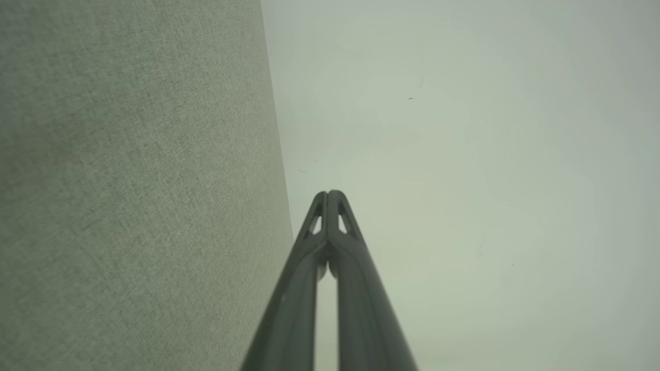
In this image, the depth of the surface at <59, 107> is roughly 4.6 inches.
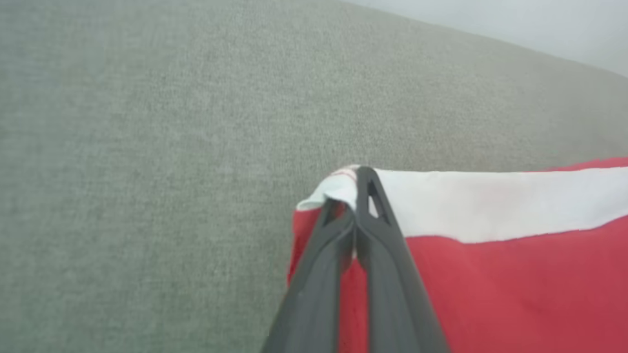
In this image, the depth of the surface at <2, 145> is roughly 5.5 inches.
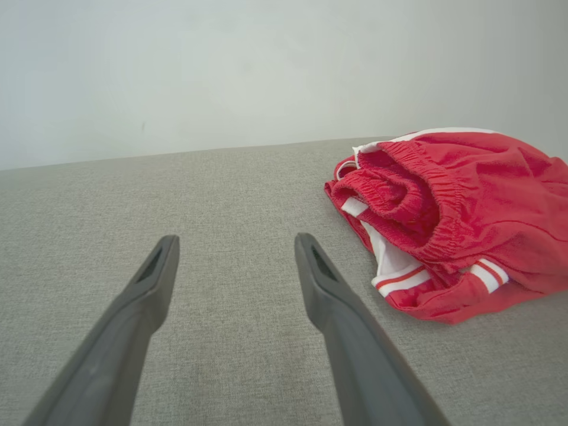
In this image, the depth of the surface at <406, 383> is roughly 2.3 inches.
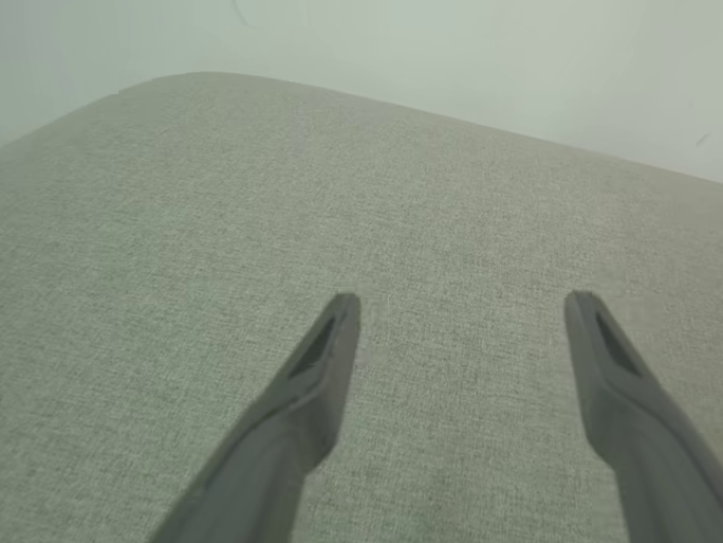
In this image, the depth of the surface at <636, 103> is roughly 23.0 inches.
